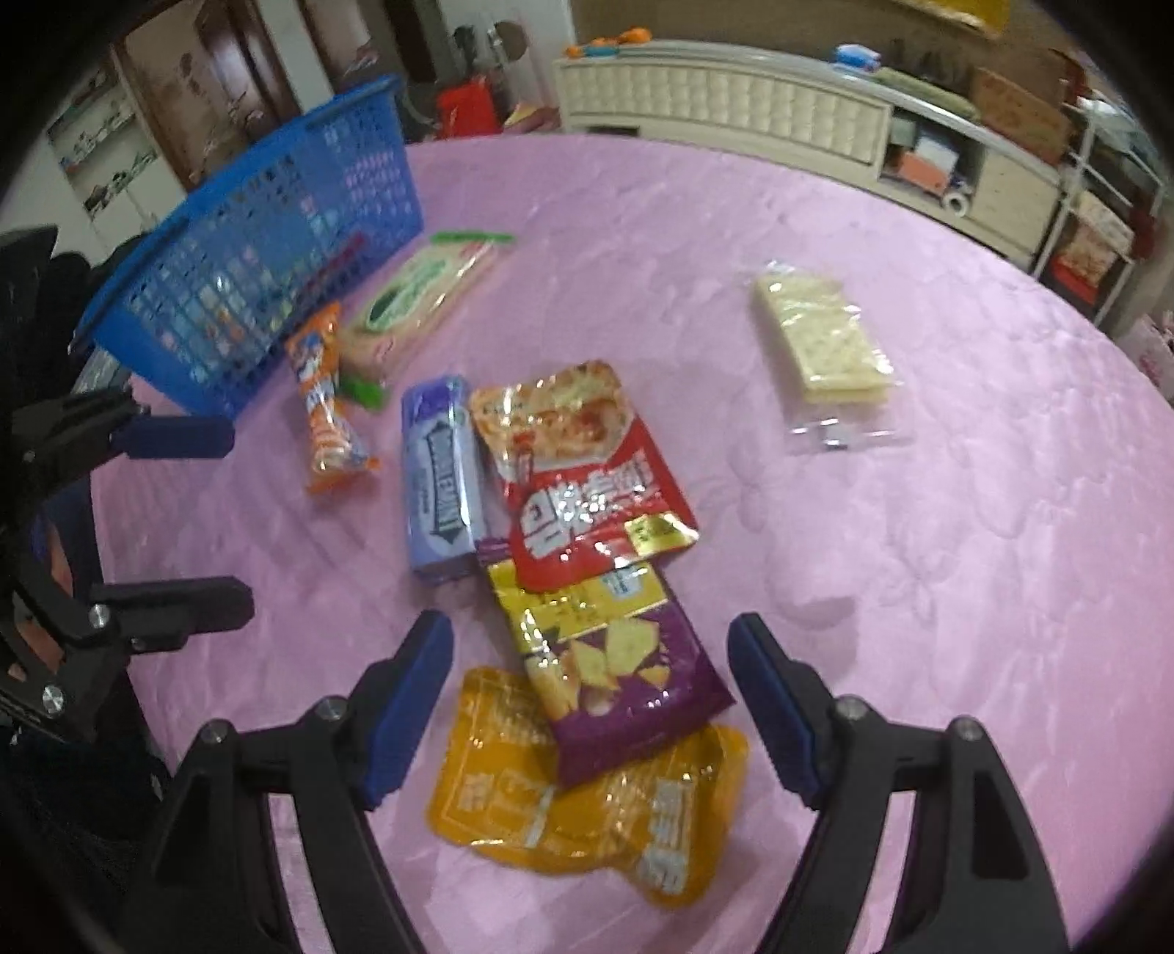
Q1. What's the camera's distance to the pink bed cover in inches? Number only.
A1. 8.3

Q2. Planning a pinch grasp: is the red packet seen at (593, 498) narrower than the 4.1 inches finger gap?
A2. yes

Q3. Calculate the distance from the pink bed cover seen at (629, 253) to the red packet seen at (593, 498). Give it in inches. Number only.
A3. 6.0

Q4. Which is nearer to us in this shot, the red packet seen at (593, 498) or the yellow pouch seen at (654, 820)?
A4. yellow pouch

